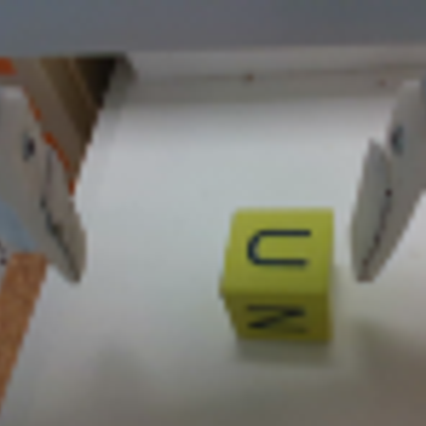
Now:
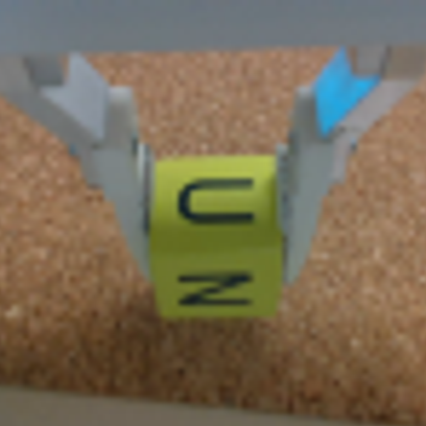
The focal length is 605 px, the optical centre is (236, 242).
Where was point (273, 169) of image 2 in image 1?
moved
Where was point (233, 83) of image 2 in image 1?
out of view
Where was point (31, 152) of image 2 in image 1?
out of view
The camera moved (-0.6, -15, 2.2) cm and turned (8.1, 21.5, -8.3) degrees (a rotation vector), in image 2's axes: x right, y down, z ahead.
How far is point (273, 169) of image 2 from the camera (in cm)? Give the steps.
Same point in image 1: it moved, so can't triangulate
Estimated depth: about 17.6 cm
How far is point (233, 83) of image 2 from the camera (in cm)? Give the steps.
Same point in image 1: out of view, so can't triangulate
Estimated depth: about 29.9 cm
